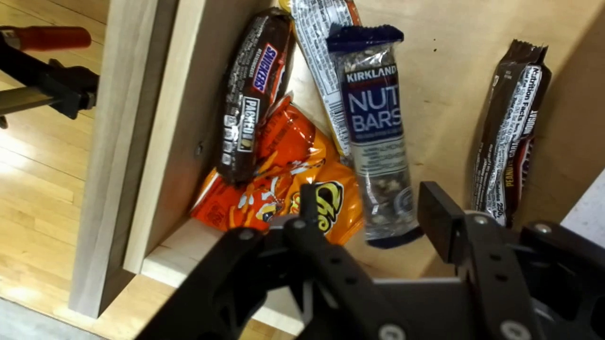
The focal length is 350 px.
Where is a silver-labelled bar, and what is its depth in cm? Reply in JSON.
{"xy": [324, 56], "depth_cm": 21.7}
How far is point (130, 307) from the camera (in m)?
1.403
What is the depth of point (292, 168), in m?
0.248
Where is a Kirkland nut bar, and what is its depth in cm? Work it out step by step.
Position in the image: (375, 118)
Opposite edges: (363, 26), (384, 248)
Size in the image = sqrt((384 - 363)**2 + (248 - 26)**2) = 223 px
Actual size ~ 13.8 cm
Distance from the camera = focal length * actual size / size in the image = 350 * 13.8 / 223 = 21.7 cm
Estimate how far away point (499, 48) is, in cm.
22.7
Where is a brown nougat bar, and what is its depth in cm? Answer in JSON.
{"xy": [512, 128], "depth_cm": 21.7}
